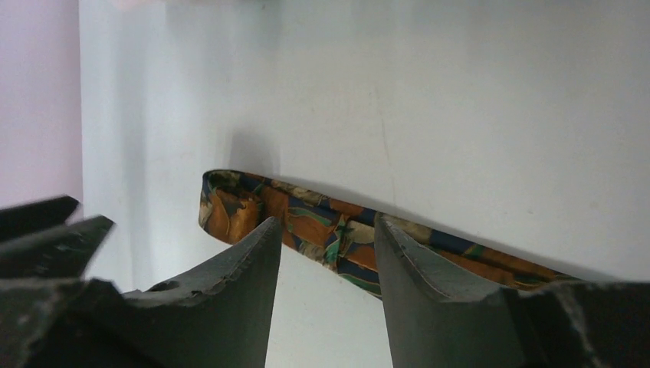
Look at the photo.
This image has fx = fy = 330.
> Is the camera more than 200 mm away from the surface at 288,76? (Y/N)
Y
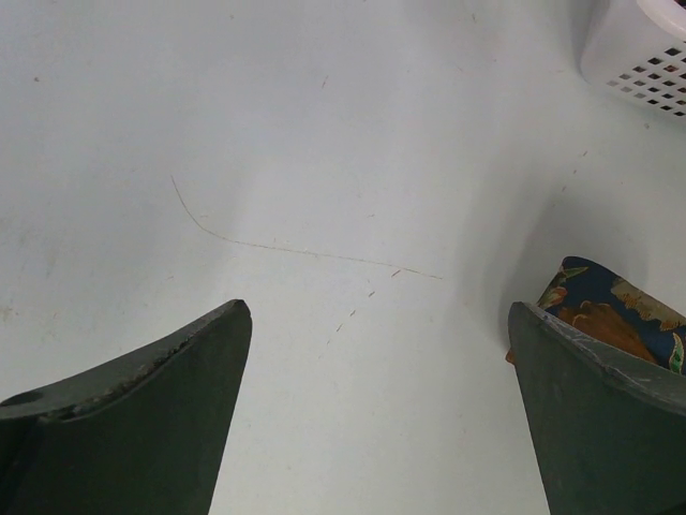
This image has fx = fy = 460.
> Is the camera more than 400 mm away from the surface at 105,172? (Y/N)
N
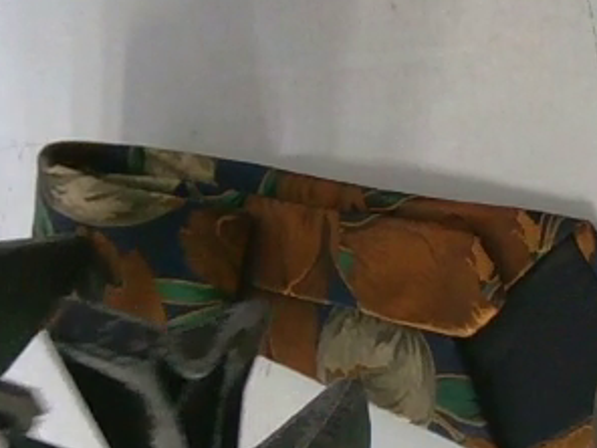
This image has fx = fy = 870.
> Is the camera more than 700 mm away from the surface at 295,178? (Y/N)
N
